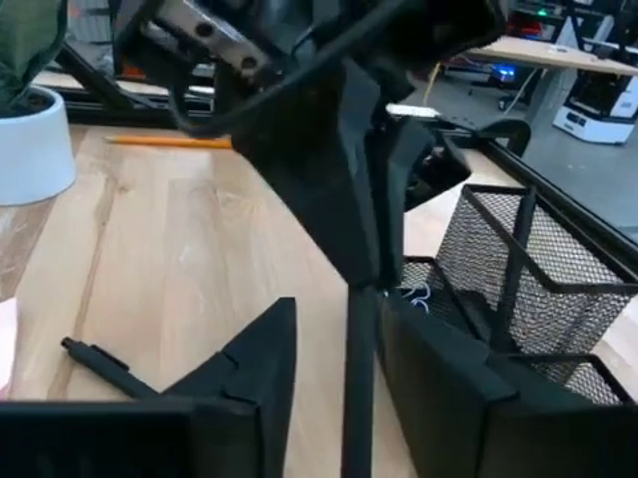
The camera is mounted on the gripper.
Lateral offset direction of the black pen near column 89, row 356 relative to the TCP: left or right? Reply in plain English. I'd say left.
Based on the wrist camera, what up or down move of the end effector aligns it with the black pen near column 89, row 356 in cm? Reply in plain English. Jog 9.0 cm down.
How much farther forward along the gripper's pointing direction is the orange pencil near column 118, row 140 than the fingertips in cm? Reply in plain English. About 39.2 cm.
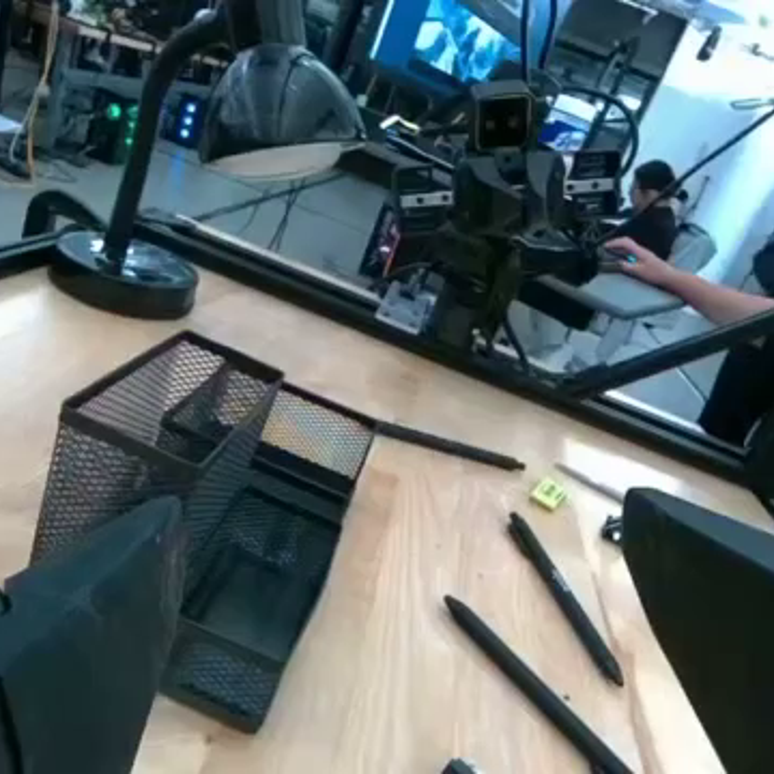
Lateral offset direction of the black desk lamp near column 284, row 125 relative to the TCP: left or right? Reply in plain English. I'd say left.
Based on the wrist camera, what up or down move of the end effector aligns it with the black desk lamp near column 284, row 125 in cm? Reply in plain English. Jog 6.6 cm up.
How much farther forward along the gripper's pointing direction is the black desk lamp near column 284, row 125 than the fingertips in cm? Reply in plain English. About 43.2 cm.
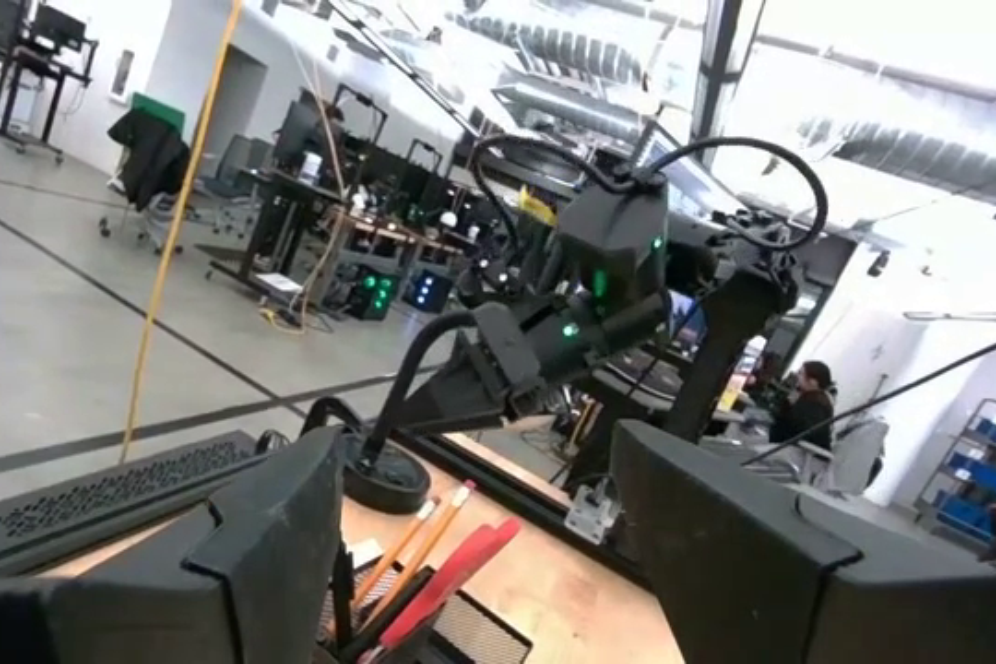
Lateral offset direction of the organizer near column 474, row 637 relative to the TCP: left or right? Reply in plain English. I'd say right.
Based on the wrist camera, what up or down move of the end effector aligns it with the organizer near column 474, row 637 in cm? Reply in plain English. Jog 32.4 cm down.
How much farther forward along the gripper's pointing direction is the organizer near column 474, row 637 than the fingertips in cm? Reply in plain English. About 26.2 cm.
